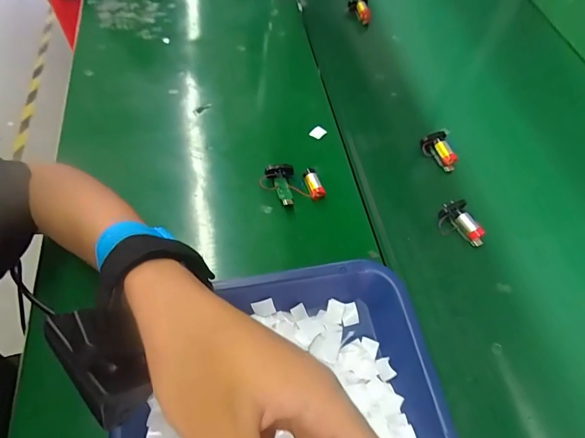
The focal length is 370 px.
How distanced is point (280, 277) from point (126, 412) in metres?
0.17

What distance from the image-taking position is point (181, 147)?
0.45 metres

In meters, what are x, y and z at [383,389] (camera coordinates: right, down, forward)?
(0.078, 0.147, 0.314)

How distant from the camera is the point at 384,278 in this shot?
1.092ft

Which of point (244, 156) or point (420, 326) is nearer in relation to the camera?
point (420, 326)

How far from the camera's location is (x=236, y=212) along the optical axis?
404 millimetres

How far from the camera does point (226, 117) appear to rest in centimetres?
47.5

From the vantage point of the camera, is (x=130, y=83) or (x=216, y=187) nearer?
(x=216, y=187)

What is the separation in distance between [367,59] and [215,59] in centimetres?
22.9

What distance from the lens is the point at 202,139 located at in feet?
1.48

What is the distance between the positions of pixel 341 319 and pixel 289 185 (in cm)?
15.9

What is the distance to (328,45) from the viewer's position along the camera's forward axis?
570 millimetres

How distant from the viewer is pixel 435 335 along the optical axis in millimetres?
338

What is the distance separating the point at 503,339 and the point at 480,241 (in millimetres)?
100

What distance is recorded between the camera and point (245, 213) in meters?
0.40

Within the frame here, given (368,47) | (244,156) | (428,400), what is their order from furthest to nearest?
(368,47) > (244,156) > (428,400)

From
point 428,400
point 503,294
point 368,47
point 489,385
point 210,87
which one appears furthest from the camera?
point 368,47

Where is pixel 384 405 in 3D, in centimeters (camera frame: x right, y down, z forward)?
(7.7, 15.7, 30.6)

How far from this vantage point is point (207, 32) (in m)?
0.54

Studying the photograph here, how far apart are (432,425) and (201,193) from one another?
0.32 m

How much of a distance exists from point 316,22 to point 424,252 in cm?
43.0

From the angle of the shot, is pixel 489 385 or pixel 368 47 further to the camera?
pixel 368 47

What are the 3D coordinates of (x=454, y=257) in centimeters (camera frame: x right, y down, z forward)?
(17.2, 4.1, 38.9)
